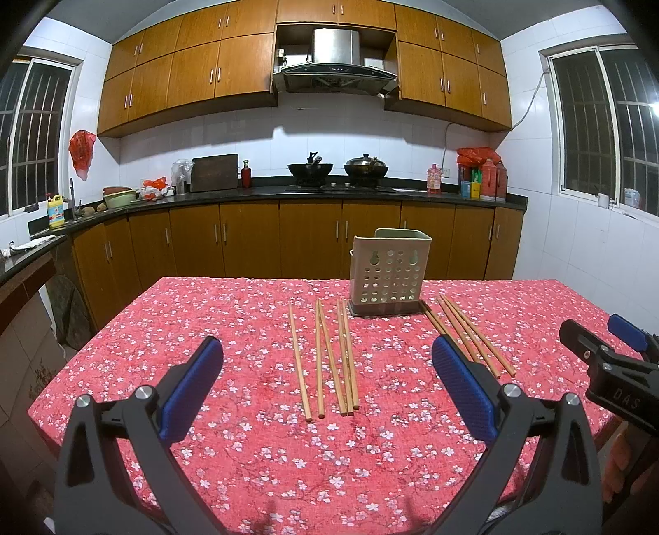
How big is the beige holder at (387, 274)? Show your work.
Actual size ≈ 15.8 cm
Edges: (389, 314), (392, 228)
Size in pixels = √((392 − 389)² + (314 − 228)²) = 86 px
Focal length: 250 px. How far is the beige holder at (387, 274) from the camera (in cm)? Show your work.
Distance = focal length × actual size / size in pixels = 250 × 15.8 / 86 = 45.9 cm
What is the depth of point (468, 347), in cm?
34.1
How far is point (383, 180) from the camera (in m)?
2.02
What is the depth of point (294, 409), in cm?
24.9
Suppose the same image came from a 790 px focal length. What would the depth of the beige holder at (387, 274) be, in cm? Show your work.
Distance = focal length × actual size / size in pixels = 790 × 15.8 / 86 = 145.1 cm
